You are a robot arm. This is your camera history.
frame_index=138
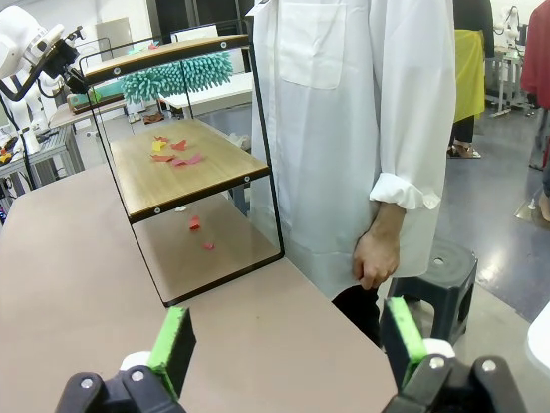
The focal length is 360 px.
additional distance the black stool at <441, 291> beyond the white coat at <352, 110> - 49.5 centimeters
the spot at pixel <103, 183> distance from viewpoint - 97.4 centimeters
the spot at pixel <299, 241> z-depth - 66.4 centimeters
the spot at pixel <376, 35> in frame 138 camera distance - 47.7 centimeters
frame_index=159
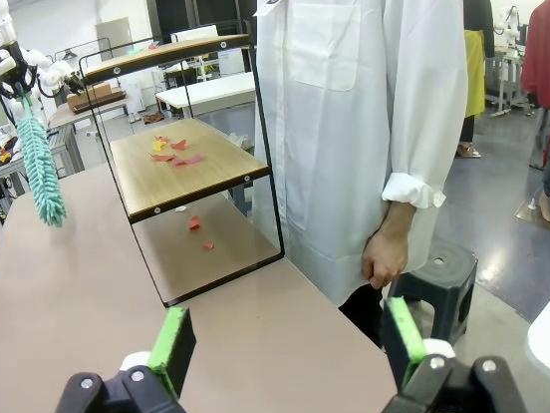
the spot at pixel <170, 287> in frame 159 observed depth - 54.7 centimeters
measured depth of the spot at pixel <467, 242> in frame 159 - 175.0 centimeters
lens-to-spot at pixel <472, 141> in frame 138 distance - 287.8 centimeters
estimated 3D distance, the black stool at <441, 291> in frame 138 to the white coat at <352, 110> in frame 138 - 76.2 centimeters
